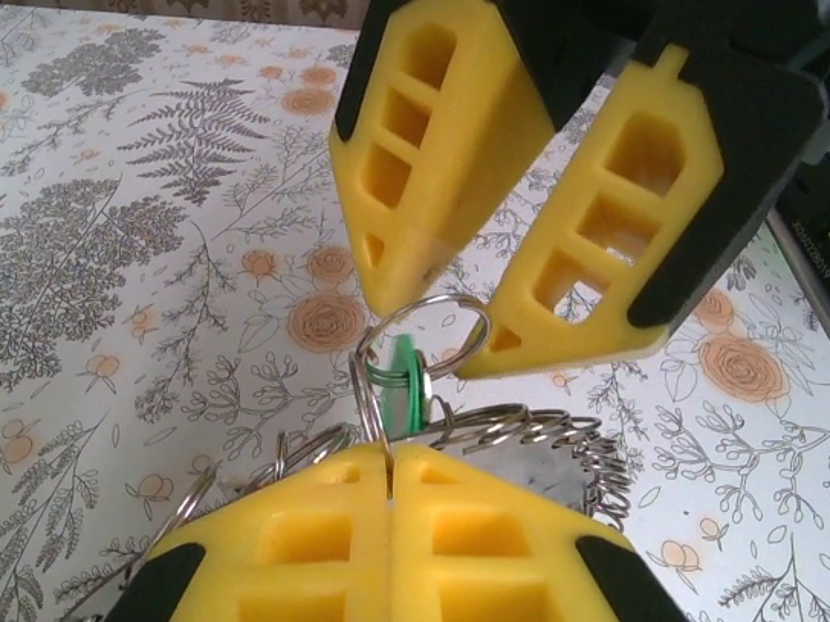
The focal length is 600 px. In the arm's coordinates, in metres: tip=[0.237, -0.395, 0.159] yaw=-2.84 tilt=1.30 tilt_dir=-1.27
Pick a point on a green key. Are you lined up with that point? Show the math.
Green key: pixel (415, 381)
Going straight down, the gripper lands: below the image
Gap right in the image: about 0.005 m
Gap up in the image: about 0.017 m
Image right, in the arm's axes = (cos(yaw), sin(yaw)) = (cos(-2.84), sin(-2.84)) = (-0.955, -0.297)
Image up, in the arm's axes = (-sin(yaw), cos(yaw)) = (0.297, -0.955)
Move = gap right * image right + gap up * image up = 0.005 * (-0.955, -0.297) + 0.017 * (0.297, -0.955) = (0.000, -0.018) m
Goal = tip + move = (0.237, -0.395) + (0.000, -0.018) = (0.237, -0.413) m
Length of the move = sqrt(0.000^2 + (-0.018)^2) = 0.018 m
Lined up (within 0.02 m)? 0.018 < 0.02, so yes
